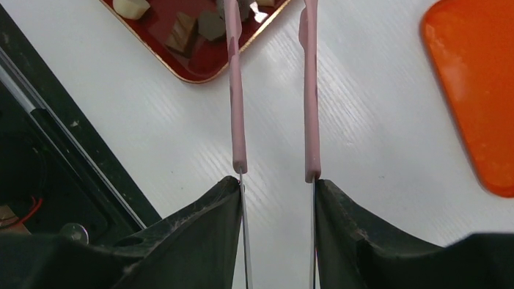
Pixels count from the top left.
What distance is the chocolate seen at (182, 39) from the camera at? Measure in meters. Approx. 0.277 m
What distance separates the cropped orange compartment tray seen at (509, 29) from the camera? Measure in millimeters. Approx. 275 mm
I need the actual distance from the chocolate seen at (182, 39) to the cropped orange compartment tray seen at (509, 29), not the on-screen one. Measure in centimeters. Approx. 28.8 cm
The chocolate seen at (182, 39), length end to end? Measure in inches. Approx. 1.3 in
